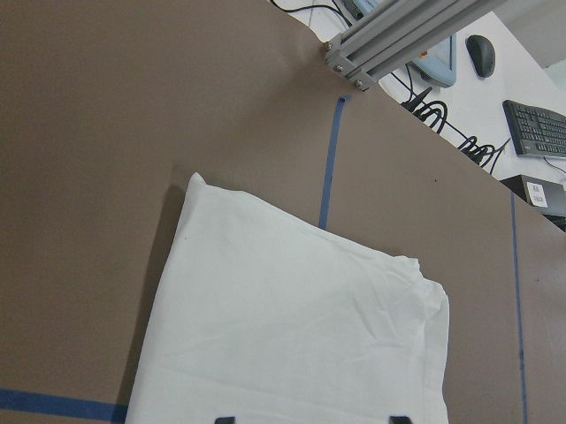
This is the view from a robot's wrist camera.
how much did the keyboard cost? can't tell from the photo
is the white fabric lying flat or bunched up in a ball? It's lying mostly flat on the brown surface.
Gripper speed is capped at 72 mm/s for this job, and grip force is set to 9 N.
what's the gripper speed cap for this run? The gripper speed is capped at 72 mm/s.
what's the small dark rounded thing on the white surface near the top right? a computer mouse
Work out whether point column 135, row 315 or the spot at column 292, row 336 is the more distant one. The spot at column 292, row 336
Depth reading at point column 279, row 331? 34.5 cm
